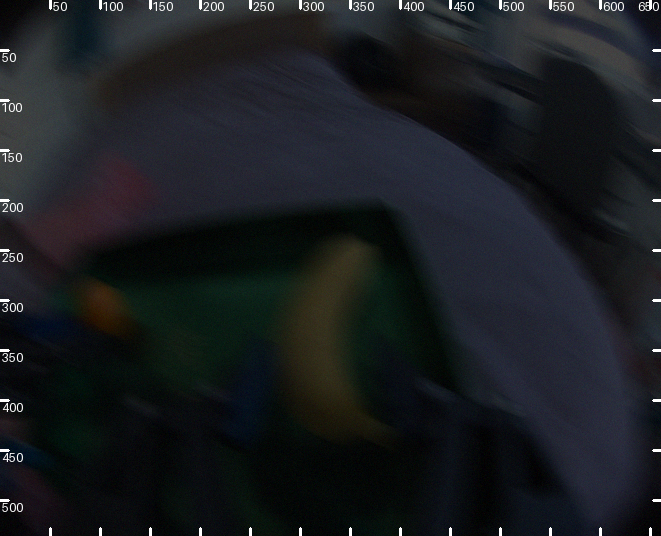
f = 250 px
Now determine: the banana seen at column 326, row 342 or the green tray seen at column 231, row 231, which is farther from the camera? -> the green tray
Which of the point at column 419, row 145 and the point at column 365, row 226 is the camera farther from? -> the point at column 419, row 145
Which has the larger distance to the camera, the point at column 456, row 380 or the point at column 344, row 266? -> the point at column 344, row 266
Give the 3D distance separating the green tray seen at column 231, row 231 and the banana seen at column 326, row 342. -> 11.9 centimetres
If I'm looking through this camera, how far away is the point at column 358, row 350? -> 13.8 centimetres
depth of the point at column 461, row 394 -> 9.2 centimetres
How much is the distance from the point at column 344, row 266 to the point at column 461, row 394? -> 9.1 centimetres
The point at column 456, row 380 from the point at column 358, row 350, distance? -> 5.8 centimetres
